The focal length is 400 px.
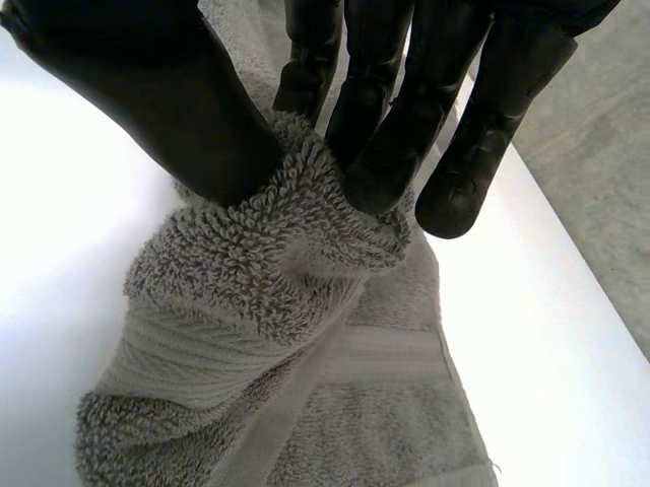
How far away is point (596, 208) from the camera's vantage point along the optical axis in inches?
22.43

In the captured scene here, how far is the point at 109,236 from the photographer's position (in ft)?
0.765

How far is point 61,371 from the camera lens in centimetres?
19.8

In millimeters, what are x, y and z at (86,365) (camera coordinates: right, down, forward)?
(-120, 64, 202)

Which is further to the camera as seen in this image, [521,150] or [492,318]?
[521,150]

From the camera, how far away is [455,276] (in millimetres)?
382

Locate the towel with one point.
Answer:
[275,275]

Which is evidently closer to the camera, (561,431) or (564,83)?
(561,431)

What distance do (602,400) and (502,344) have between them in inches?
6.14

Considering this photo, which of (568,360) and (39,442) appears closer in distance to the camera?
(39,442)

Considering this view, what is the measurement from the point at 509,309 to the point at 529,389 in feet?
0.255

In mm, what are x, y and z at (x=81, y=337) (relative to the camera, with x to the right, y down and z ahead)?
(-125, 51, 207)

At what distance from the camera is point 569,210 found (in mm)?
595

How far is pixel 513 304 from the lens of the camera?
16.30 inches

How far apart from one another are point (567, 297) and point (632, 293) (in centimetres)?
13.1

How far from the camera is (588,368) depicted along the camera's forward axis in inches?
17.17

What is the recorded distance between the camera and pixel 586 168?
0.577 m

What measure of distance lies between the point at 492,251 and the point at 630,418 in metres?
0.235
